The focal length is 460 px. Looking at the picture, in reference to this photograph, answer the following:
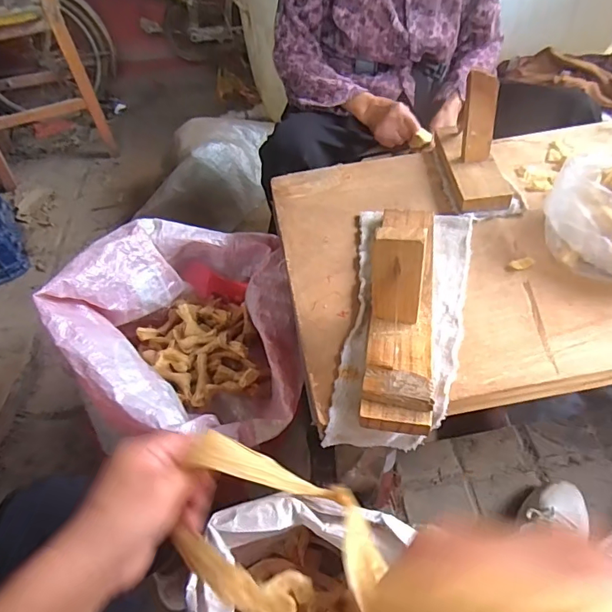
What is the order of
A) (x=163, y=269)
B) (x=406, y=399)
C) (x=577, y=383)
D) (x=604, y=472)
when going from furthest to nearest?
(x=604, y=472) > (x=163, y=269) > (x=577, y=383) > (x=406, y=399)

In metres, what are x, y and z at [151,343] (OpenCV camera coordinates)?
(-0.232, 0.056, 0.699)

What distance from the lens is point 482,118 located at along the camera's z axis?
57.0 cm

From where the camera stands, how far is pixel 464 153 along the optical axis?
60.6 centimetres

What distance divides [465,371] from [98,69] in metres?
2.10

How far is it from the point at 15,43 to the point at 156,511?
2.04 meters

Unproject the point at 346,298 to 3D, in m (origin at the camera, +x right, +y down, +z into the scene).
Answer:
(0.044, -0.009, 0.507)

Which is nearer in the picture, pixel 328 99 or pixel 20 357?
pixel 328 99

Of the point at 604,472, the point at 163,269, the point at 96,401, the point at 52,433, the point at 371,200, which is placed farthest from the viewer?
the point at 52,433

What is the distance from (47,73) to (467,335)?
207.2 centimetres

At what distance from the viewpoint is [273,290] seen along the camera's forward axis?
67.5 cm

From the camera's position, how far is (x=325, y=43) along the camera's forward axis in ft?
3.02

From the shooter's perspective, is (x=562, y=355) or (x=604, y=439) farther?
(x=604, y=439)

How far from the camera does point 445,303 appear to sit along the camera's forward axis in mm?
483

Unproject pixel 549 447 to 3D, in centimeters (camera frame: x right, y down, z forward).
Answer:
(44.4, 25.8, 84.8)

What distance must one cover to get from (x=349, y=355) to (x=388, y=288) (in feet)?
0.25

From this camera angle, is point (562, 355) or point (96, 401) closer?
point (562, 355)

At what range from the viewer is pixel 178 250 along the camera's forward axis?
69.5cm

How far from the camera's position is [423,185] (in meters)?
0.63

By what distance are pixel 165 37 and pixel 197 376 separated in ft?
6.03

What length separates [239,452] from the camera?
355mm

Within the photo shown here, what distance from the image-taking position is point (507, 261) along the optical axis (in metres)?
0.52

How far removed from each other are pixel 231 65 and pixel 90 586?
6.375 ft
